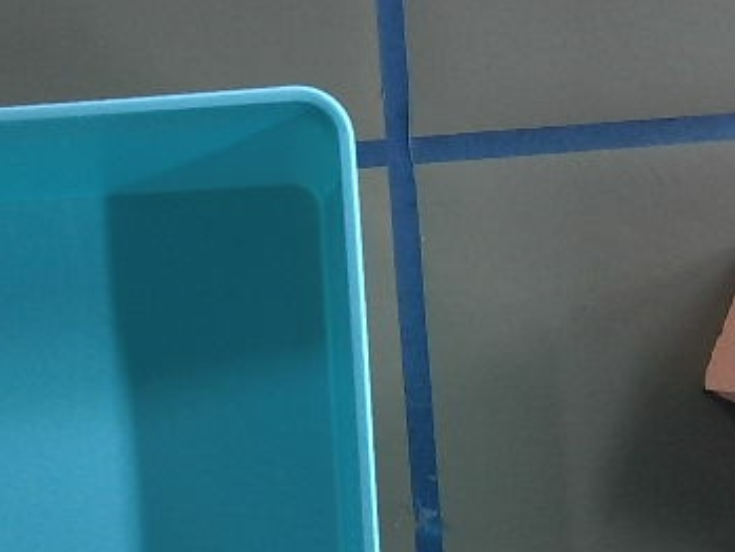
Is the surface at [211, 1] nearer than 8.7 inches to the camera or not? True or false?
False
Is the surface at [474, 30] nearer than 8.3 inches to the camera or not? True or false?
False
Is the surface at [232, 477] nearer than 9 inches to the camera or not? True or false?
False
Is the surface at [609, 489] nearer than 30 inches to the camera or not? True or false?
True
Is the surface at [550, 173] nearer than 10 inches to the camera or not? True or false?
False
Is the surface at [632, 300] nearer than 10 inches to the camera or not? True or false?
False
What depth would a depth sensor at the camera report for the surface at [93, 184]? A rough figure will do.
14 inches
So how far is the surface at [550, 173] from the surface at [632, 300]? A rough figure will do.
2 inches
